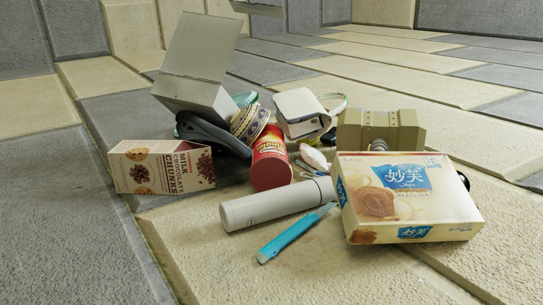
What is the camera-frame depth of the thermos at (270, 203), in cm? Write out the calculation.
Opposite edges: (220, 218), (333, 186)
Real size parallel to the image plane ≈ 21.4 cm
Size in pixels = √((333 − 220)² + (218 − 186)²) = 117 px
Focal length ≈ 390 px
Depth = focal length × real size / size in pixels = 390 × 21.4 / 117 = 71.3 cm
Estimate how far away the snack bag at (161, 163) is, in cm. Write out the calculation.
Opposite edges: (109, 165), (213, 165)
Real size parallel to the image plane ≈ 21.8 cm
Size in pixels = 213 − 109 = 104 px
Depth = focal length × real size / size in pixels = 390 × 21.8 / 104 = 81.8 cm
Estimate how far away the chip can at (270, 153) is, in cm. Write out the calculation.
Opposite edges: (268, 122), (282, 186)
Real size parallel to the image plane ≈ 14.5 cm
Size in pixels = √((282 − 268)² + (186 − 122)²) = 66 px
Depth = focal length × real size / size in pixels = 390 × 14.5 / 66 = 85.7 cm
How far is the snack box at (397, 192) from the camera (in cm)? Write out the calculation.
Opposite edges: (336, 199), (470, 194)
Real size parallel to the image plane ≈ 22.0 cm
Size in pixels = √((470 − 336)² + (199 − 194)²) = 134 px
Depth = focal length × real size / size in pixels = 390 × 22.0 / 134 = 64.0 cm
